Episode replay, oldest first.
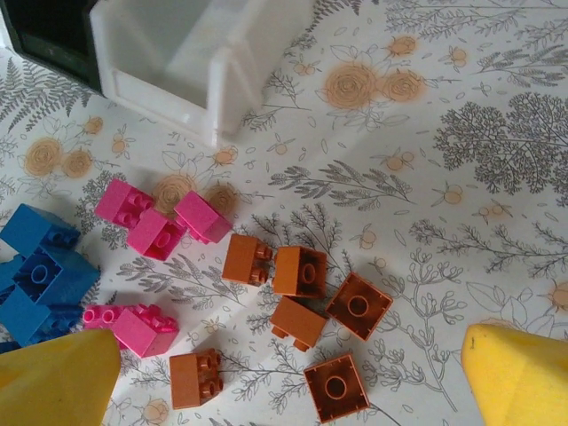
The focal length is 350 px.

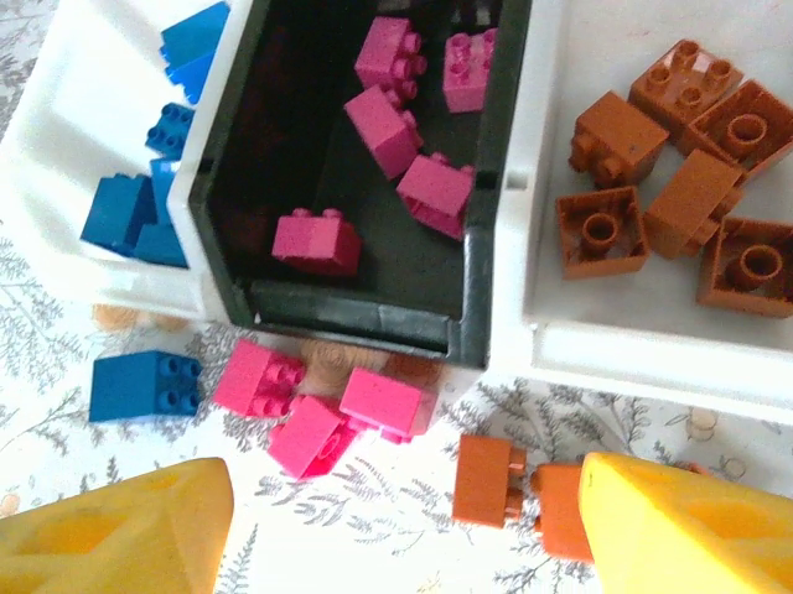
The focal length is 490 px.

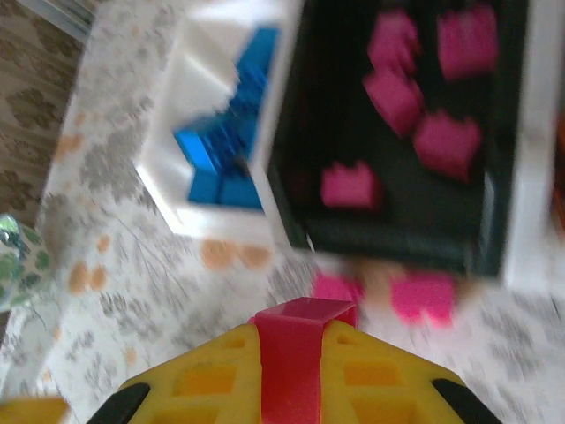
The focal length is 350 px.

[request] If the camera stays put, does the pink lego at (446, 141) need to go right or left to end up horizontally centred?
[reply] Left.
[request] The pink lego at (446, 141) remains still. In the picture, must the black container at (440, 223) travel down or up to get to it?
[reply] Up.
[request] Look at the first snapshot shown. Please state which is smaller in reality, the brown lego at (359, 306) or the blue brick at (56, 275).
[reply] The brown lego.
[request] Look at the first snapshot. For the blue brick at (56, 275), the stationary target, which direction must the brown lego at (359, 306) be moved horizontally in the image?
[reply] Left.
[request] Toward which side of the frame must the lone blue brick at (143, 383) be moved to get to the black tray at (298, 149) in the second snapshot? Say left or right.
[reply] Right.
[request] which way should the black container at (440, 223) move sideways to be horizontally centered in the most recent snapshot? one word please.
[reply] Left.
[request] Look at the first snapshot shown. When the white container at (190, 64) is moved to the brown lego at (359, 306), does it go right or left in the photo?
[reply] Right.
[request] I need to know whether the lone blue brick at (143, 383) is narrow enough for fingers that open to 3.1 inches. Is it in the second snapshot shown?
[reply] Yes.
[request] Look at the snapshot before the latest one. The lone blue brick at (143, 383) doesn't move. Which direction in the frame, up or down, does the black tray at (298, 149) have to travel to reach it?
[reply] Down.
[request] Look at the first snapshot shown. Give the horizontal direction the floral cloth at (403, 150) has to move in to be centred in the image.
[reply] Left.
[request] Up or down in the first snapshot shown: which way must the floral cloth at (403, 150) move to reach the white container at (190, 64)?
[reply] Up.
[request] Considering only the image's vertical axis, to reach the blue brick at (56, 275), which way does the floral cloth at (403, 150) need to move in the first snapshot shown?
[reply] Down.
